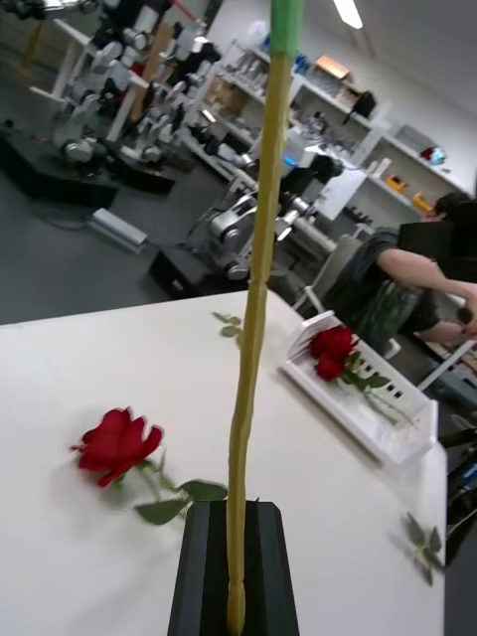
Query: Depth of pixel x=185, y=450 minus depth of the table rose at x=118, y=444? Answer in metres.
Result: By about 0.13 m.
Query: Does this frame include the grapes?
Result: No.
